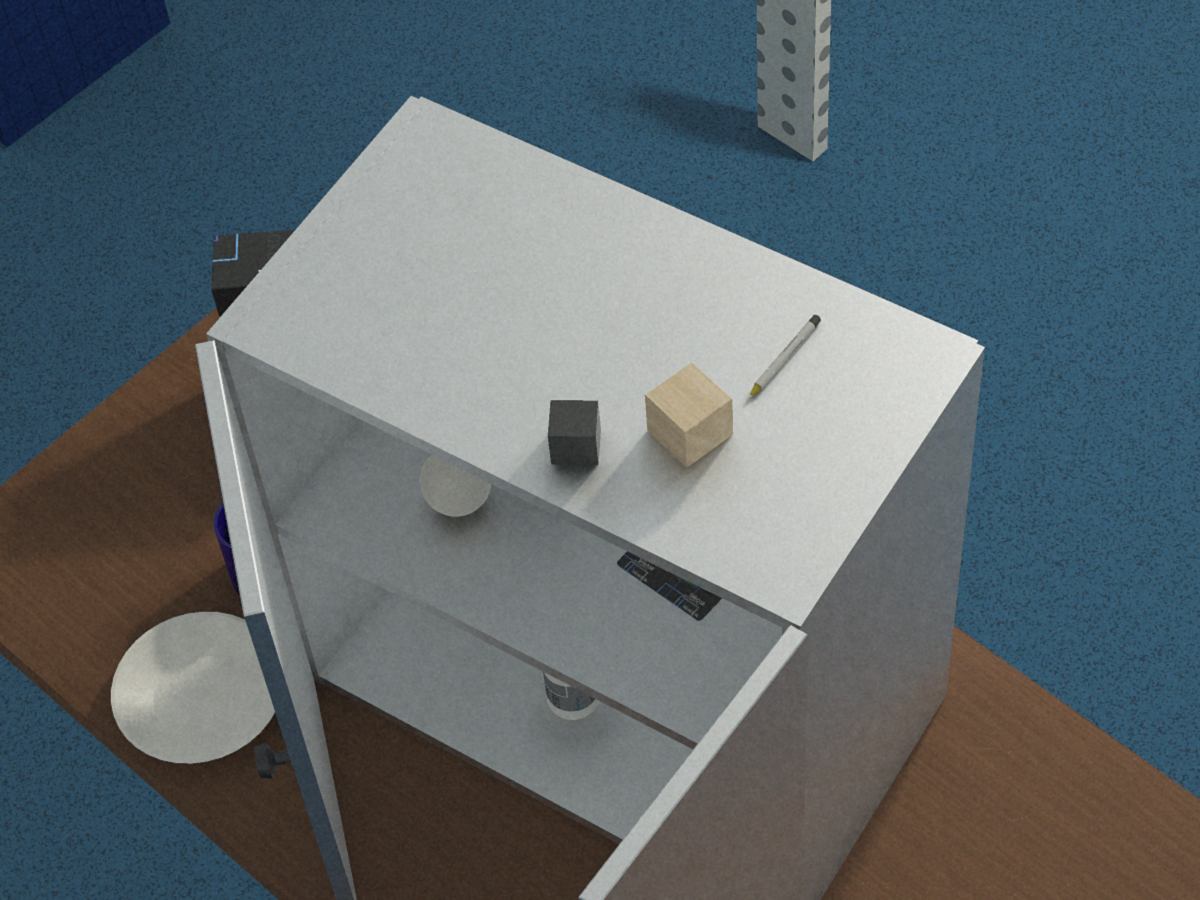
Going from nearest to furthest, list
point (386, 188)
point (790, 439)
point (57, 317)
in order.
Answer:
1. point (790, 439)
2. point (386, 188)
3. point (57, 317)

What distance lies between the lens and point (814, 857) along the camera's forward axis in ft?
6.767

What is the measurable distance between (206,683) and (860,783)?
0.599 metres

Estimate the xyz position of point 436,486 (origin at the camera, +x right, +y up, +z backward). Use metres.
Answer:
(-0.129, -0.029, -2.041)

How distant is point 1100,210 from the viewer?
373.6cm

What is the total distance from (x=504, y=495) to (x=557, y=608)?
11.6cm

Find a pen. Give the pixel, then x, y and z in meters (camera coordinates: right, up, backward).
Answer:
[785, 354], at (0.132, 0.068, -1.841)

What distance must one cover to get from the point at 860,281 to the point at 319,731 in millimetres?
1694

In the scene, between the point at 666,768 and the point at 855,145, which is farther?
the point at 855,145

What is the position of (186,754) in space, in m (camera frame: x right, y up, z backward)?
(-0.358, -0.264, -2.246)

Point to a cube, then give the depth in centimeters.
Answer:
(689, 414), 177.2 centimeters

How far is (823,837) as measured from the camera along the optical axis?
2.061 metres

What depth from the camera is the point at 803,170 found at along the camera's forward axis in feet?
12.501

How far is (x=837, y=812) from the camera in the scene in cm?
206.7

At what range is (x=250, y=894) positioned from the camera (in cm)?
319.5

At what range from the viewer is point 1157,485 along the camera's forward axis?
11.361 feet

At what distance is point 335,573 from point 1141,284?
1773 mm

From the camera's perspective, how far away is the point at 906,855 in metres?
2.173

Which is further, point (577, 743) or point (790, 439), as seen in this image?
point (577, 743)
